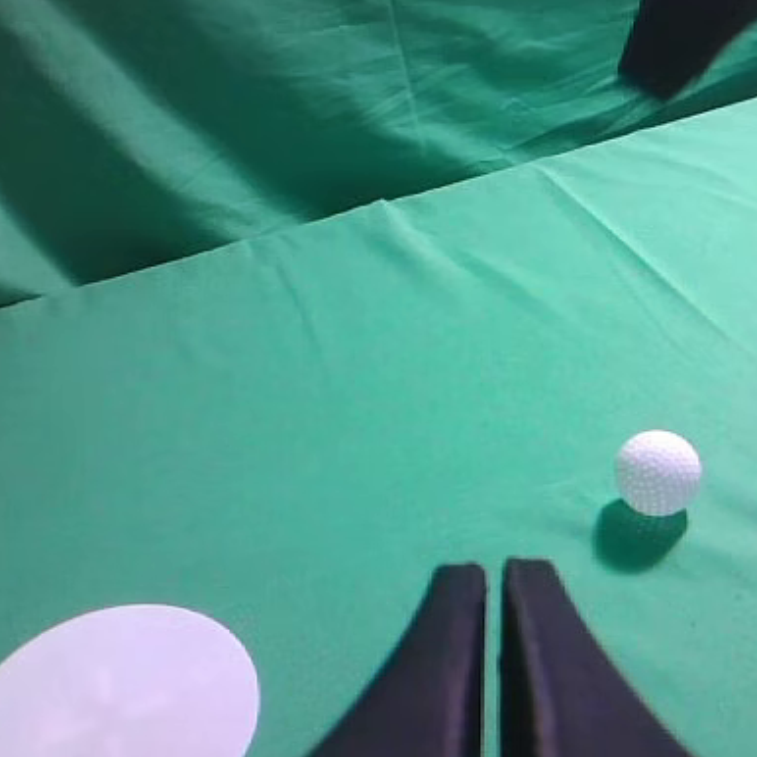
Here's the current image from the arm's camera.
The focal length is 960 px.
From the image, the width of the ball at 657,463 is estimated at 38 millimeters.
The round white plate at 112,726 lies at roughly 392 millimeters from the camera.
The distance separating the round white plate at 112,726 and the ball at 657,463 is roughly 253 millimeters.
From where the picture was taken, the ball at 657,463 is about 434 millimeters away.
